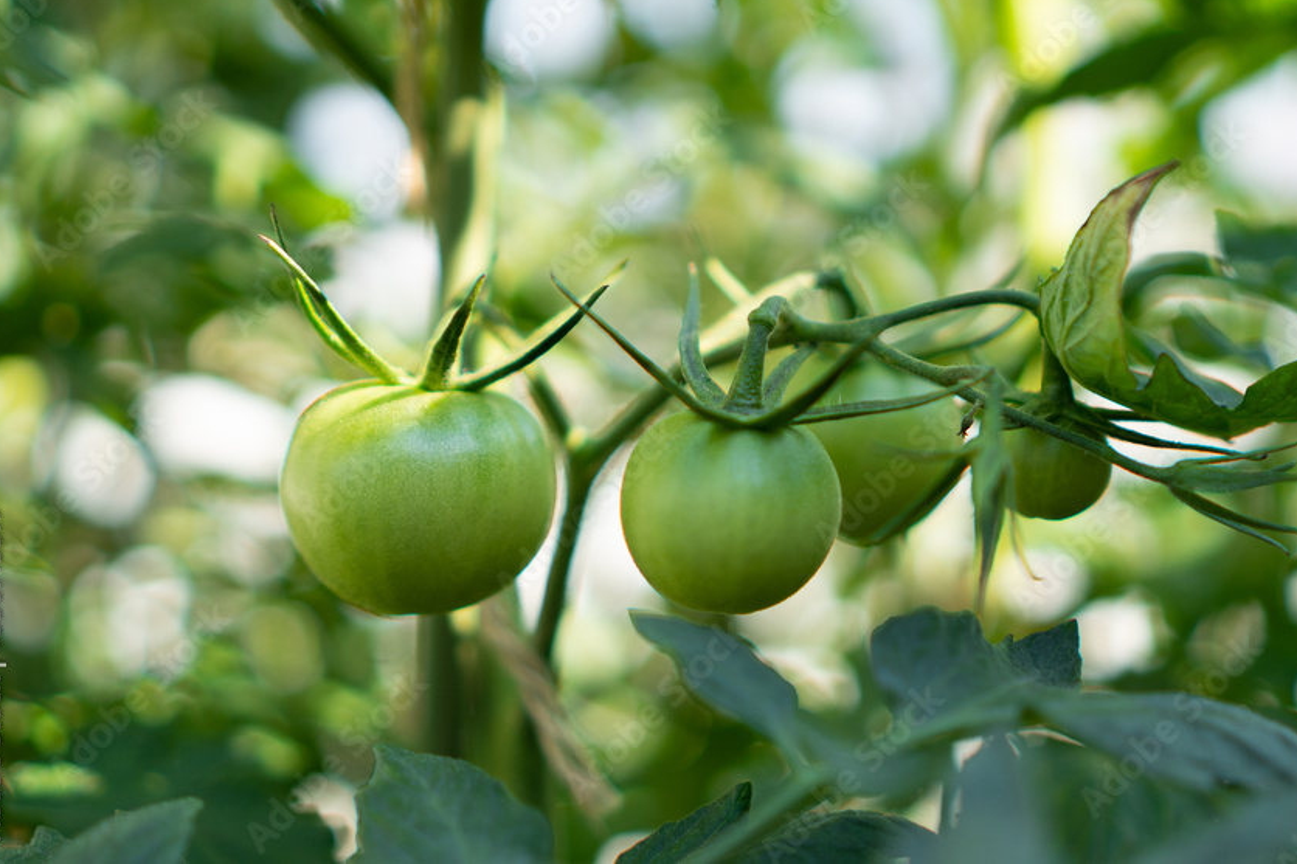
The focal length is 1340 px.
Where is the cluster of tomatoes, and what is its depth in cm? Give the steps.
Location: (683, 492)
Endpoints: (286, 504), (1105, 473)
Apparent span = √((1105 − 286)² + (504 − 473)²) = 820 px
Physical span ≈ 19.0 cm
Depth = focal length × physical span ÷ apparent span = 1340 × 19.0 ÷ 820 = 31.0 cm
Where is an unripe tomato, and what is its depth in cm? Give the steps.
Location: (416, 495)
Endpoints: (280, 492), (553, 495)
Apparent span = √((553 − 280)² + (495 − 492)²) = 273 px
Physical span ≈ 6.4 cm
Depth = focal length × physical span ÷ apparent span = 1340 × 6.4 ÷ 273 = 31.4 cm
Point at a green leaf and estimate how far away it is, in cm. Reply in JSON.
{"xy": [1192, 742], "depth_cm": 23.1}
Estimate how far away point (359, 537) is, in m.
0.310
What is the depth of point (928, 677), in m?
0.255
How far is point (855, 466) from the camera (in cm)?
37.0
